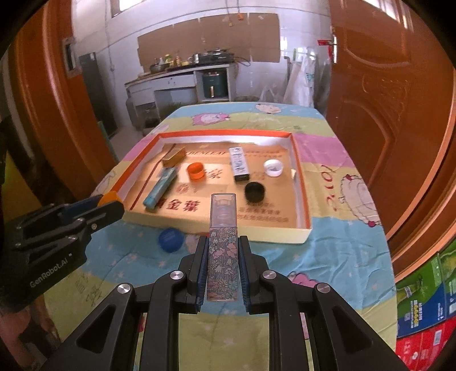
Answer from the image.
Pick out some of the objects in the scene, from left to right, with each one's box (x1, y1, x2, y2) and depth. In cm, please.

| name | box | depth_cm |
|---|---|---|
| blue bottle cap | [158, 228, 184, 253] | 20.2 |
| orange bottle cap | [187, 162, 205, 180] | 29.1 |
| green rice cooker | [202, 71, 228, 99] | 151.6 |
| black bottle cap | [245, 182, 265, 203] | 24.1 |
| white bottle cap | [264, 159, 283, 177] | 27.0 |
| white plastic bag | [283, 50, 316, 108] | 112.8 |

